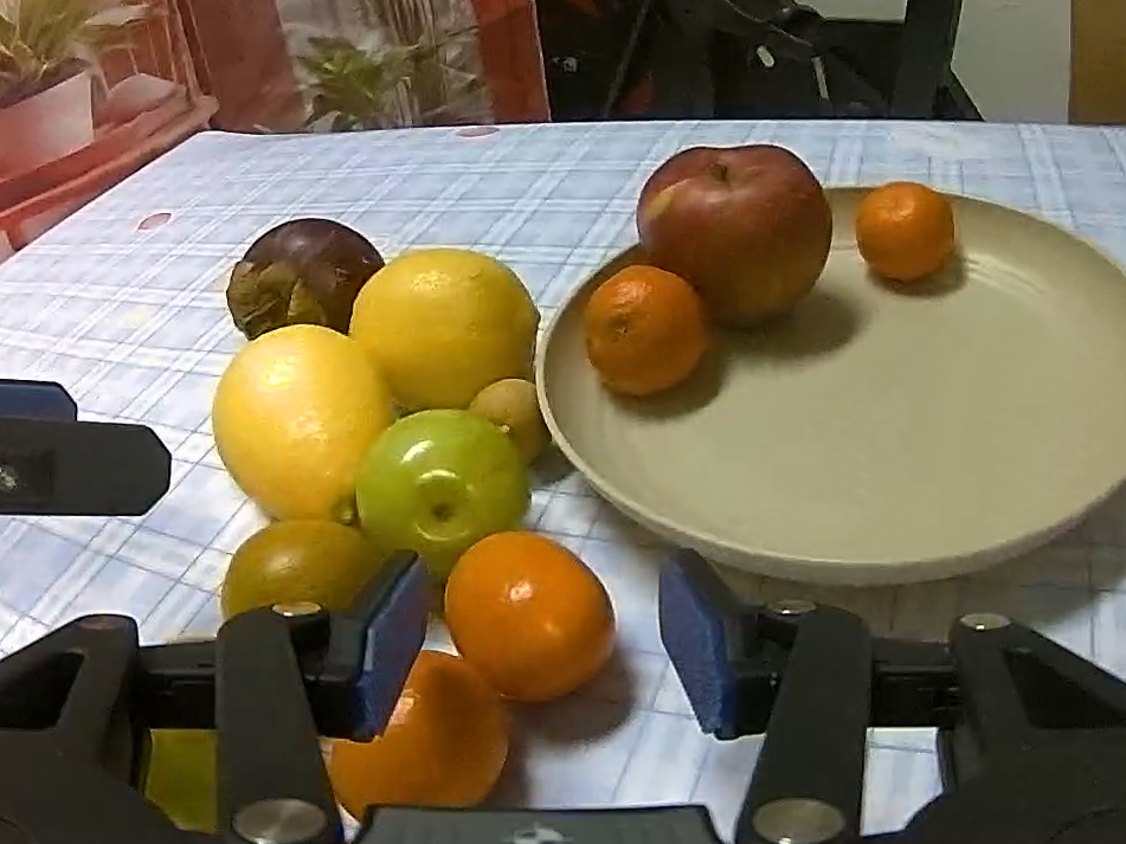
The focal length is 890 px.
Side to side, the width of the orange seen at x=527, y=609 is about 4.0 cm.
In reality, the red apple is 6.4 cm wide.
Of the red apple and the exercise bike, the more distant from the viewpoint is the exercise bike.
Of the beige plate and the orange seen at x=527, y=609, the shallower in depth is the orange.
